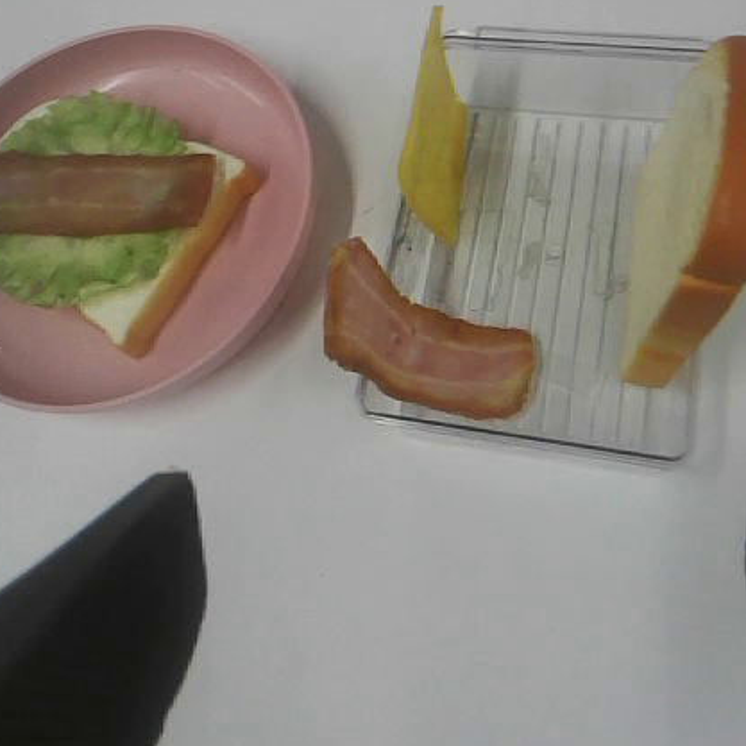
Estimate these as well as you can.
Toward the strip, the yellow cheese slice must move in the image in this vertical direction: down.
Best lateral move for the gripper to line up with the bread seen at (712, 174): right.
If the bread were picked up and set down at the yellow cheese slice, it would have traveled across the image to the left.
